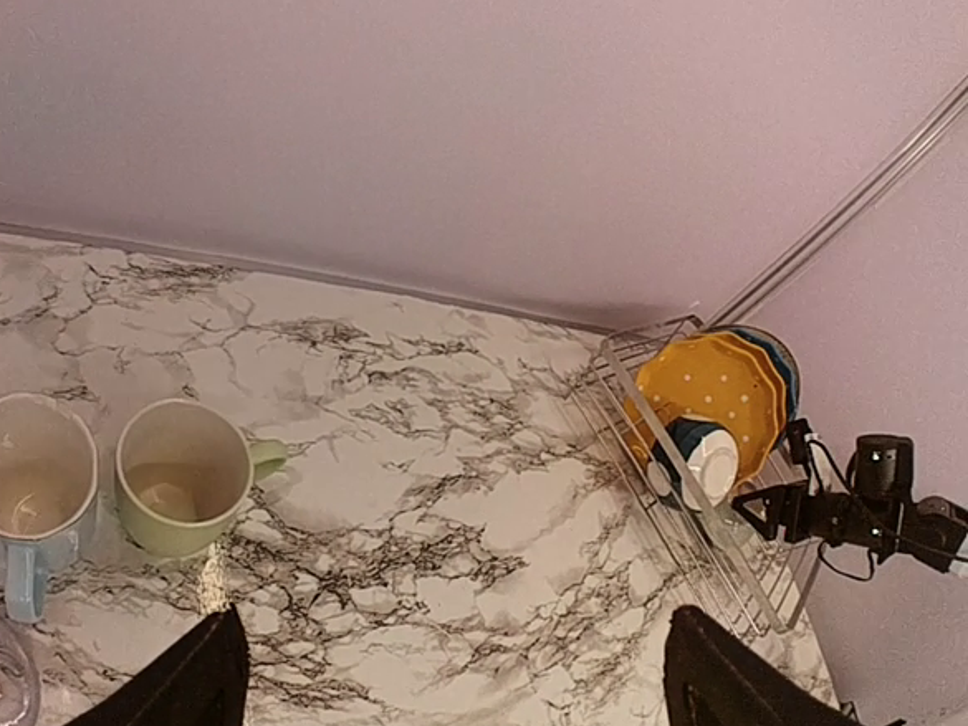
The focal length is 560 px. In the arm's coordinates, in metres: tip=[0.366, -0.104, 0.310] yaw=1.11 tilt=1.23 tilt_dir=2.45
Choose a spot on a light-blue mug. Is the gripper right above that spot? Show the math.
Light-blue mug: pixel (25, 455)
Where the gripper would land: (209, 710)
Offset right in the image ≈ -0.152 m
Offset up in the image ≈ 0.113 m
Image right, in the arm's axes = (cos(yaw), sin(yaw)) = (cos(1.11), sin(1.11)) = (0.445, 0.896)
Image up, in the arm's axes = (-sin(yaw), cos(yaw)) = (-0.896, 0.445)
Move = offset right × image right + offset up × image up = -0.152 × (0.445, 0.896) + 0.113 × (-0.896, 0.445) = (-0.169, -0.086) m
Target = tip + move = (0.366, -0.104) + (-0.169, -0.086) = (0.197, -0.190) m
Distance to move = √((-0.169)² + (-0.086)²) = 0.190 m
Lined up (within 0.02 m)? 0.190 ≥ 0.02, so no
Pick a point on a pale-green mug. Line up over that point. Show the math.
Pale-green mug: pixel (186, 467)
Where the gripper would land: (209, 710)
Offset right in the image ≈ -0.051 m
Offset up in the image ≈ 0.154 m
Image right, in the arm's axes = (cos(yaw), sin(yaw)) = (cos(1.11), sin(1.11)) = (0.445, 0.896)
Image up, in the arm's axes = (-sin(yaw), cos(yaw)) = (-0.896, 0.445)
Move = offset right × image right + offset up × image up = -0.051 × (0.445, 0.896) + 0.154 × (-0.896, 0.445) = (-0.161, 0.023) m
Target = tip + move = (0.366, -0.104) + (-0.161, 0.023) = (0.205, -0.081) m
Distance to move = √((-0.161)² + 0.023²) = 0.163 m
Lined up before moving (within 0.02 m)? 0.163 ≥ 0.02, so no
